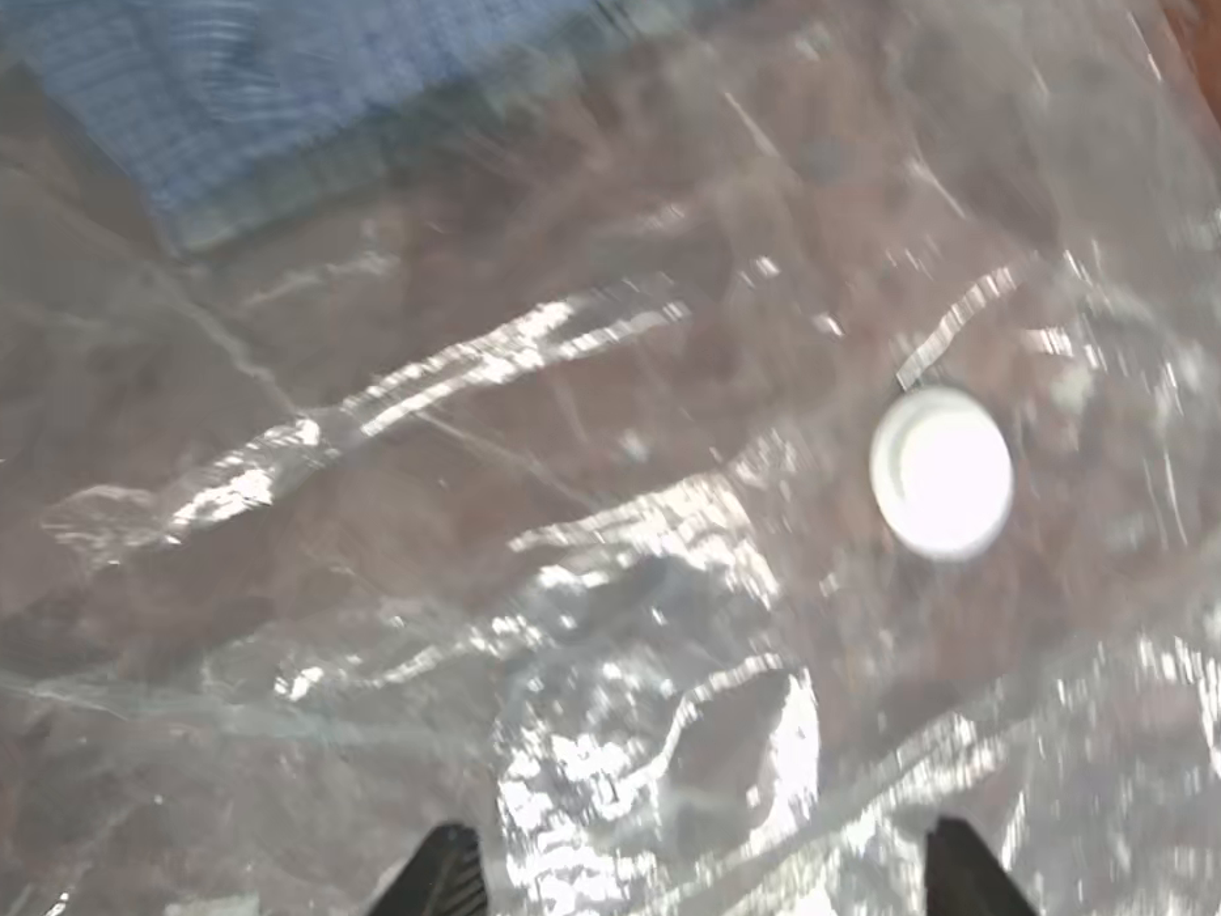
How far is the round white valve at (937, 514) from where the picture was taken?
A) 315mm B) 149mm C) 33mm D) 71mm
A
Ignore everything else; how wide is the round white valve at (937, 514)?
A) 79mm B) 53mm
B
